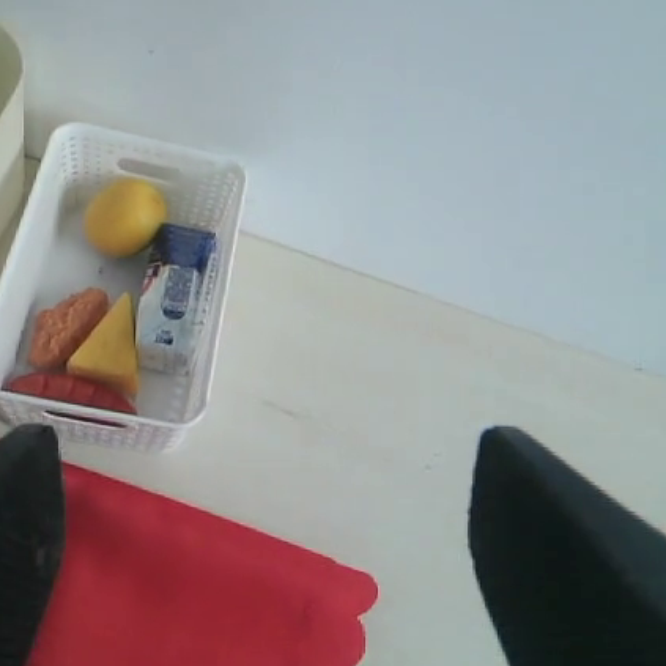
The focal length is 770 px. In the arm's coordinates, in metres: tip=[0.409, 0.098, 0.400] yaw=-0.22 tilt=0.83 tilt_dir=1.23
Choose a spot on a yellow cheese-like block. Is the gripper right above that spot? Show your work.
Yellow cheese-like block: pixel (104, 358)
Spot straight below the gripper: (161, 613)
Offset right in the picture ≈ -0.052 m
Offset up in the picture ≈ 0.160 m
Picture right, in the arm's axes = (cos(yaw), sin(yaw)) = (cos(-0.22), sin(-0.22)) = (0.976, -0.218)
Picture up, in the arm's axes = (-sin(yaw), cos(yaw)) = (0.218, 0.976)
Move = offset right × picture right + offset up × picture up = -0.052 × (0.976, -0.218) + 0.160 × (0.218, 0.976) = (-0.016, 0.167) m
Goal = tip + move = (0.409, 0.098) + (-0.016, 0.167) = (0.393, 0.265) m
Distance to move = √((-0.016)² + 0.167²) = 0.168 m
Lined up (within 0.02 m)? 0.168 ≥ 0.02, so no
